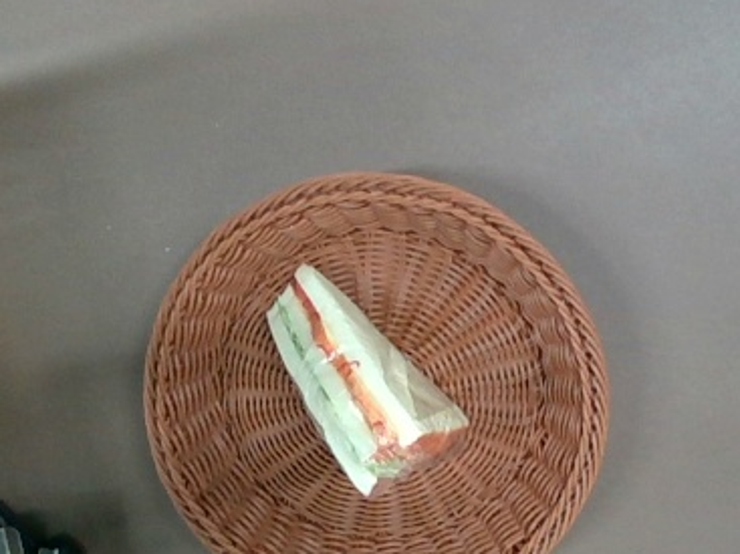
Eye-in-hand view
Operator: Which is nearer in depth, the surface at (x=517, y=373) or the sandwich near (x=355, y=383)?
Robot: The sandwich near (x=355, y=383)
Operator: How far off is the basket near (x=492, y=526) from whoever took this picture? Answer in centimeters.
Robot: Around 51.6 cm
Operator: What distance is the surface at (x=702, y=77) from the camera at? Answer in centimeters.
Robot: Around 49.1 cm
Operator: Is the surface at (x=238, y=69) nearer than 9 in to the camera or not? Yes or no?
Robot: No
